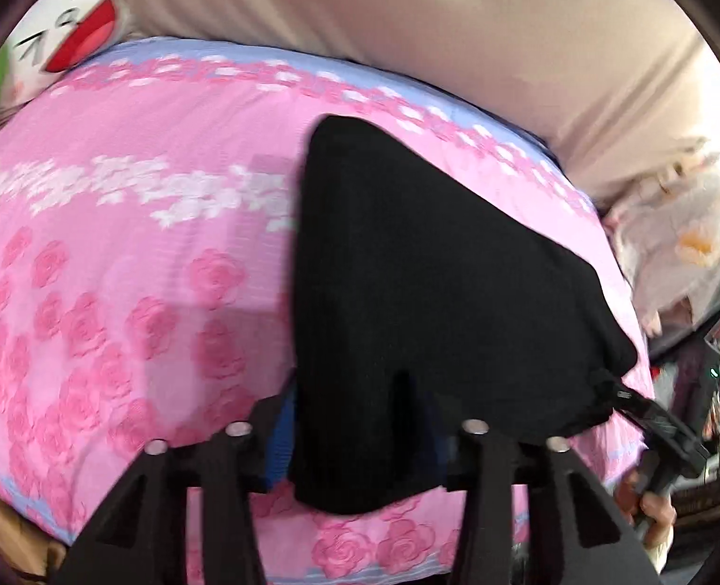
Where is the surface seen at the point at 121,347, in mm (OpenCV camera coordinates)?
(-131, 30, 118)

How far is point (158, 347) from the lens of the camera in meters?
0.128

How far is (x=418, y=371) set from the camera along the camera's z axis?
137mm

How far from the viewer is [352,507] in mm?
98

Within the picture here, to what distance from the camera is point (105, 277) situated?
0.425ft

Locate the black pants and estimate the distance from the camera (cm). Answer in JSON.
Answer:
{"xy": [417, 298], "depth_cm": 15.5}

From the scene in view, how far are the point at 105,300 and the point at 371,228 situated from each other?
6.59 inches

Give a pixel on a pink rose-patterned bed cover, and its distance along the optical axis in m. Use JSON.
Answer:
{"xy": [120, 273], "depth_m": 0.135}

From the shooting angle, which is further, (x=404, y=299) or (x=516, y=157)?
(x=516, y=157)

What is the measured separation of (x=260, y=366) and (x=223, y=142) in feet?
0.668

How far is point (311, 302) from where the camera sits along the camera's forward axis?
0.438 ft

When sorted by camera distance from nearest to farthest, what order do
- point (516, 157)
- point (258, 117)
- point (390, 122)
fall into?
point (258, 117) < point (390, 122) < point (516, 157)

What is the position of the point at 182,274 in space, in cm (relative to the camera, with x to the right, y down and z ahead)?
(-10.7, -1.1, 15.2)

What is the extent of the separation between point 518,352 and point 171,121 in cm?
37.1

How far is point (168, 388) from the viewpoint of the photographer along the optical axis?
4.75 inches

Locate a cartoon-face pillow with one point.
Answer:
(73, 33)

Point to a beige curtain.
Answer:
(450, 47)

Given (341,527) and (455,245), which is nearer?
(341,527)

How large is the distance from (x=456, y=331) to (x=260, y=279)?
12.1cm

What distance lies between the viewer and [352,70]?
407 mm

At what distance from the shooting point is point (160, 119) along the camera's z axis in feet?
0.682
